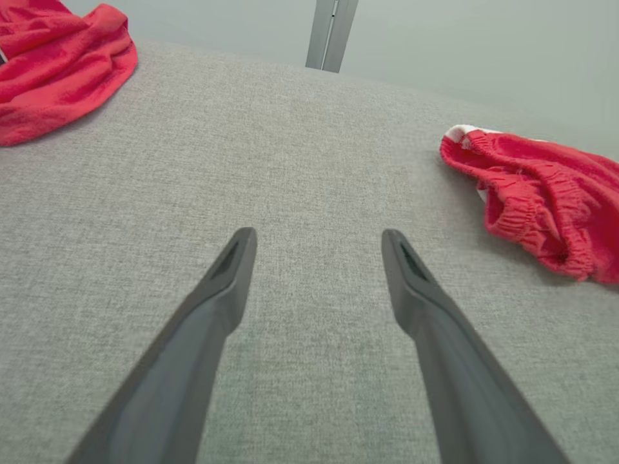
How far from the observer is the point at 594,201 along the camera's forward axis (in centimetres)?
18.7

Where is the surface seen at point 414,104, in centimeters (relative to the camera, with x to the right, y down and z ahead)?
(11.2, -13.7, 32.9)

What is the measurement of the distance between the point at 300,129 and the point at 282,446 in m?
0.200

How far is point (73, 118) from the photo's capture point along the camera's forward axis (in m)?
0.188

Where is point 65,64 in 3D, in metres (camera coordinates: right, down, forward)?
(-0.170, -0.117, 0.207)

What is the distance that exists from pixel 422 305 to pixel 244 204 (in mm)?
125

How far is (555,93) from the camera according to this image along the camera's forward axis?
69.0 centimetres

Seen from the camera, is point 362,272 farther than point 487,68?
No

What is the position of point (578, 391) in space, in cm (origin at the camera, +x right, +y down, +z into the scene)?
(13.2, 7.9, 15.0)

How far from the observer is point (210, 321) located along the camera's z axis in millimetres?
74

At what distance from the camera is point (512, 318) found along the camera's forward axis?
0.167 meters

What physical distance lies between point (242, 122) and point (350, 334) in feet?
0.557

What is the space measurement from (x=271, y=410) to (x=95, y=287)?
0.091 metres

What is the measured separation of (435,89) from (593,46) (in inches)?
13.14

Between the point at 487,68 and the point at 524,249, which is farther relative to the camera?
the point at 487,68

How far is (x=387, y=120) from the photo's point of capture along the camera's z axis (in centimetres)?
28.1

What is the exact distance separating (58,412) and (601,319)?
0.269 m

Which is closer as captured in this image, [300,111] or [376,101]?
[300,111]

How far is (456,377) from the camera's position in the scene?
0.063 metres

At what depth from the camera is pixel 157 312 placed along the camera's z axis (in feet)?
0.439

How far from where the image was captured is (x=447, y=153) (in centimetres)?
23.3

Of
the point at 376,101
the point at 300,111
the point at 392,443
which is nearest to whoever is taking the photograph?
the point at 392,443

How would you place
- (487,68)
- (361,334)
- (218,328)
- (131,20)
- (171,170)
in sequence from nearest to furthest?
(218,328) < (361,334) < (171,170) < (131,20) < (487,68)
